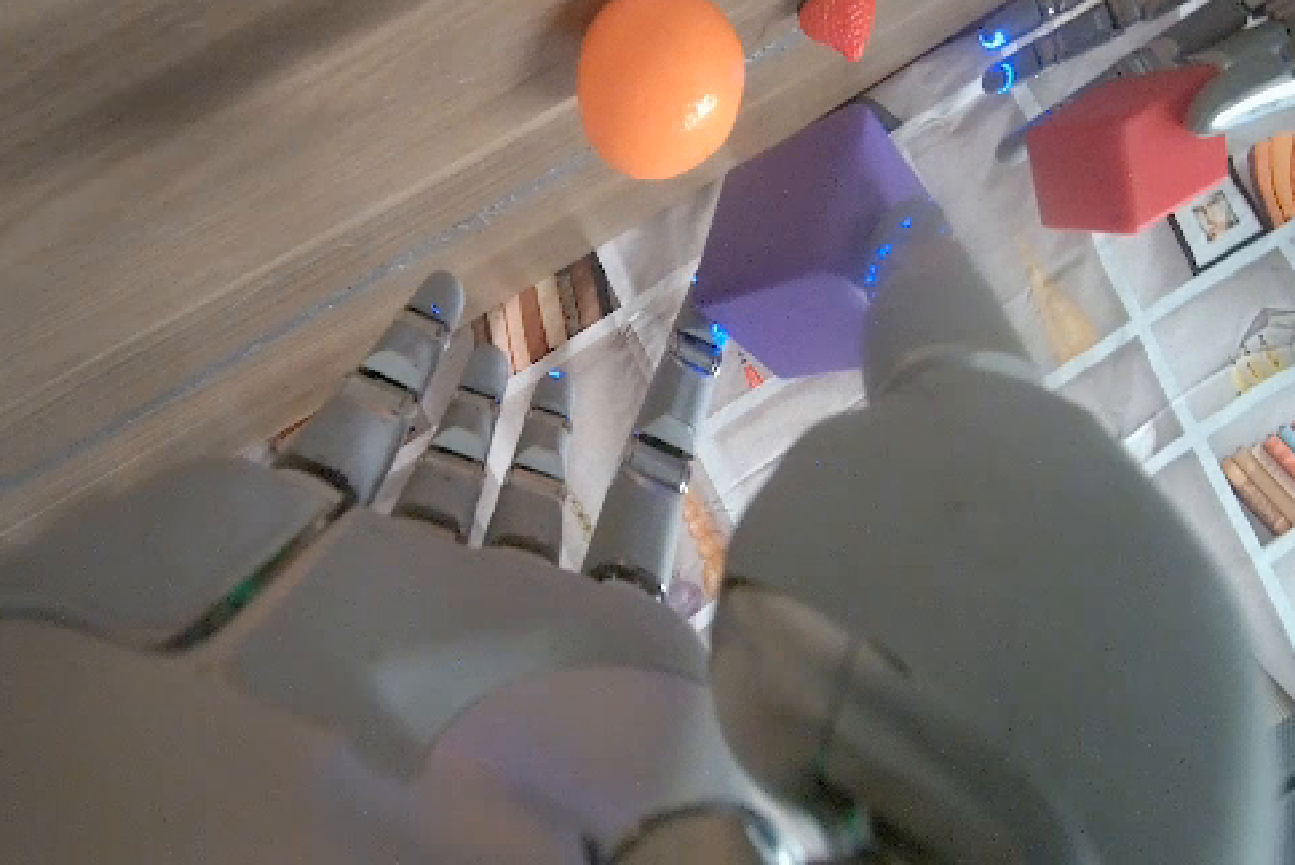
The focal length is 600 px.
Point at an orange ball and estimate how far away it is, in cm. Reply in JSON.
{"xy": [659, 52], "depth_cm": 23.5}
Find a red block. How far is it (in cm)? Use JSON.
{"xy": [1122, 167], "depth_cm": 20.9}
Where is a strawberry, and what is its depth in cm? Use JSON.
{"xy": [838, 12], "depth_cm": 34.1}
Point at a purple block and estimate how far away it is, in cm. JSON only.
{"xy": [820, 194], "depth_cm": 12.4}
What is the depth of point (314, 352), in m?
0.454
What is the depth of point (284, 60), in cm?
19.1
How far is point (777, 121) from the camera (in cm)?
59.1
